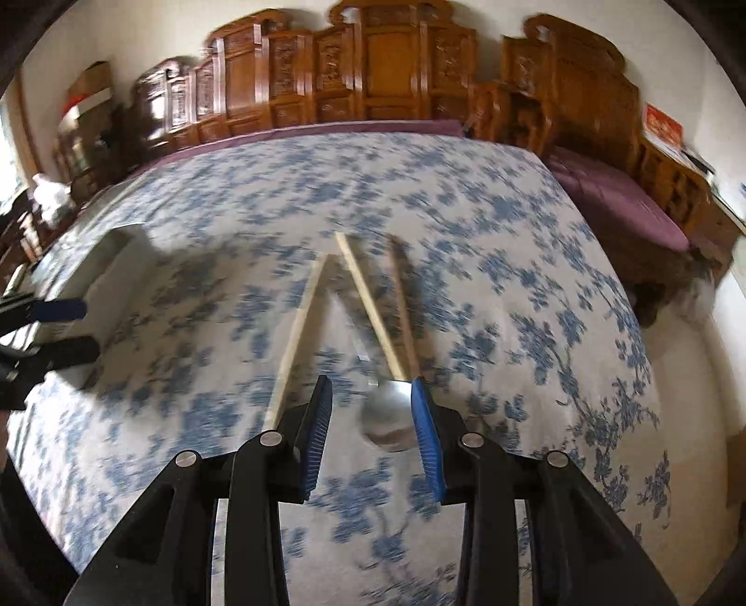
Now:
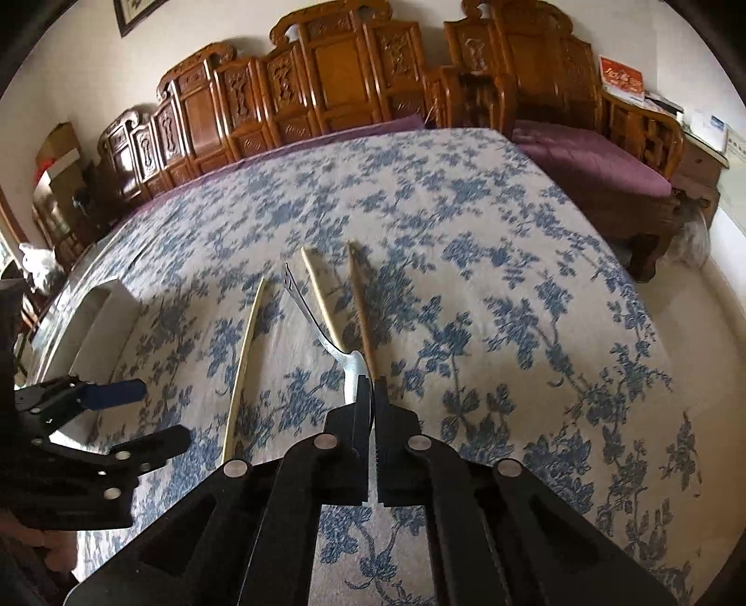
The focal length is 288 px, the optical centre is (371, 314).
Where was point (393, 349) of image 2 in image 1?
[425, 346]
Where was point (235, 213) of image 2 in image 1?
[271, 181]
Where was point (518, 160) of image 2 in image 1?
[554, 189]
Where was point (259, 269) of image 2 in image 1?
[295, 242]
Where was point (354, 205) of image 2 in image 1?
[396, 200]
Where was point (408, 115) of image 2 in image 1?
[448, 118]
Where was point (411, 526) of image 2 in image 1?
[425, 512]
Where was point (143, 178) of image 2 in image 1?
[171, 129]
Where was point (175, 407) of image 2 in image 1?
[191, 365]
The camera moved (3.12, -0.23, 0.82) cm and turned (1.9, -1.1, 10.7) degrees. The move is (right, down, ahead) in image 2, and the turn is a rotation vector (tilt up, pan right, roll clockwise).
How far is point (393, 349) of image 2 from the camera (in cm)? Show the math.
In image 1: (425, 346)
Lens distortion: small
With the camera's turn undone = (425, 346) rotated by (-1.9, 1.1, -10.7) degrees = (437, 345)
Disparity in x = 437 − 393 = 44 px
Pixels from centre = 437 − 371 = 66 px
Depth = (focal length × move right − pixels from centre × move ahead) / disparity = (288 × 3.12 − 66 × 0.82) / 44 = (898.56 − 54.12) / 44 = 844.44 / 44 = 19.2 cm
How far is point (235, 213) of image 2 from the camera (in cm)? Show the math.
In image 1: (271, 181)
Lens distortion: too large to triangulate
Depth by eye ≈ 38.9 cm
